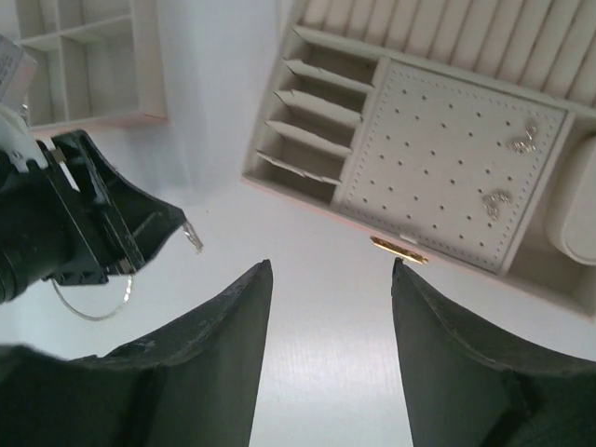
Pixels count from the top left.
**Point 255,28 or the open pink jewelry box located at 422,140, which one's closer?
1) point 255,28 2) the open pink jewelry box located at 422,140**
2) the open pink jewelry box located at 422,140

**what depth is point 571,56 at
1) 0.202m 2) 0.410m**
1) 0.202m

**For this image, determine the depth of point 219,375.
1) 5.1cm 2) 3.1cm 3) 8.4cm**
3) 8.4cm

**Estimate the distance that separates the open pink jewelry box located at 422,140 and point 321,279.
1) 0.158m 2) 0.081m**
1) 0.158m

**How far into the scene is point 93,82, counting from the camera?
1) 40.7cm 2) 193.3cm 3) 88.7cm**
1) 40.7cm

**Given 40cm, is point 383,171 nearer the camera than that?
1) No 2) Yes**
2) Yes

